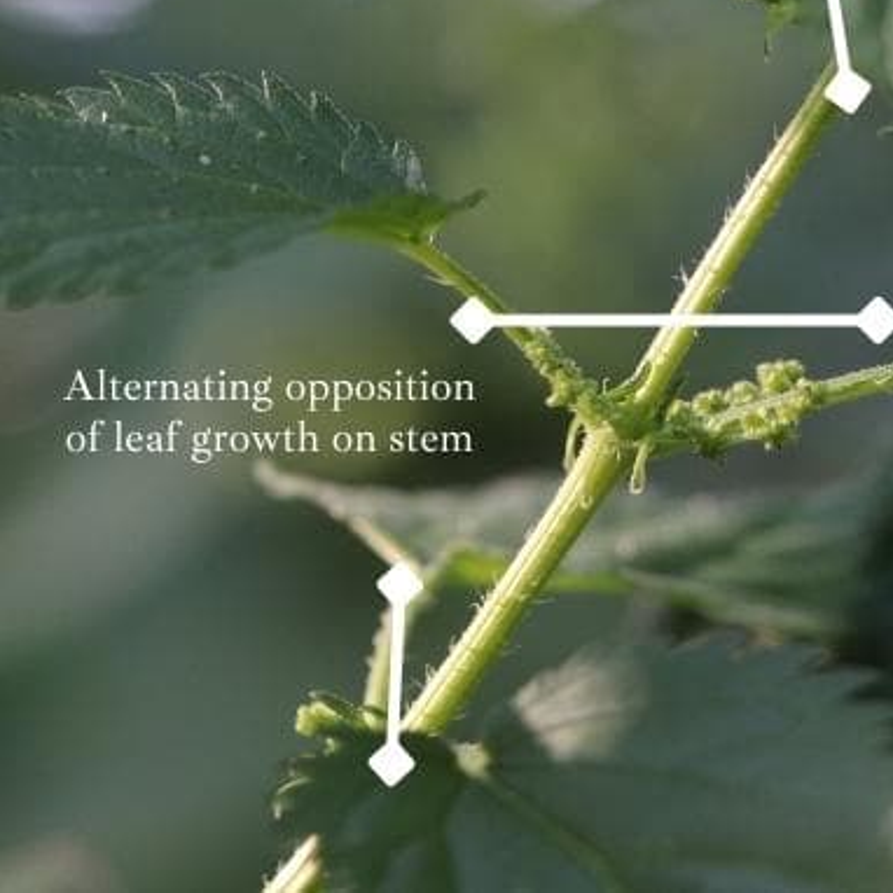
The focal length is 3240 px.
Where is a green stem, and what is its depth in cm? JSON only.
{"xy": [648, 375], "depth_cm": 29.4}
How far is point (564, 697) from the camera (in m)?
0.319
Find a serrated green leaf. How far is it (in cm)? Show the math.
Position in the image: (622, 545)
Opposite edges: (262, 485), (856, 569)
Size in the image = √((856 - 262)² + (569 - 485)²) = 600 px
Actual size ≈ 7.9 cm
Distance from the camera = focal length · actual size / size in the image = 3240 · 7.9 / 600 = 42.7 cm
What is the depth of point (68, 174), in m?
0.292
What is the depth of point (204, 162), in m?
0.297
